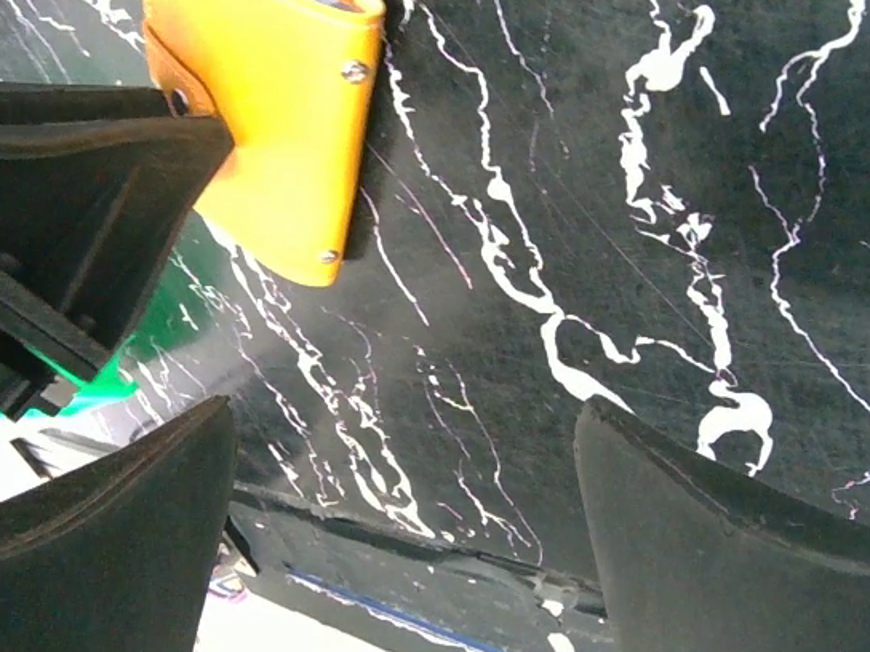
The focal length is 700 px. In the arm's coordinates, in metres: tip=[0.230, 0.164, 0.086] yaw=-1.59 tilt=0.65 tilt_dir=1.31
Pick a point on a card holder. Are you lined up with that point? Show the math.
Card holder: at (263, 16)
Where the gripper would land if lowered vertically: (557, 245)
Offset right in the image: about -0.085 m
Offset up in the image: about 0.051 m
Image right, in the arm's axes = (cos(yaw), sin(yaw)) = (cos(-1.59), sin(-1.59)) = (-0.019, -1.000)
Image up, in the arm's axes = (-sin(yaw), cos(yaw)) = (1.000, -0.019)
Move = offset right * image right + offset up * image up = -0.085 * (-0.019, -1.000) + 0.051 * (1.000, -0.019) = (0.053, 0.084) m
Goal = tip + move = (0.230, 0.164) + (0.053, 0.084) = (0.283, 0.248) m
Distance to move = sqrt(0.053^2 + 0.084^2) = 0.099 m
Lined up (within 0.02 m)? 0.099 >= 0.02, so no
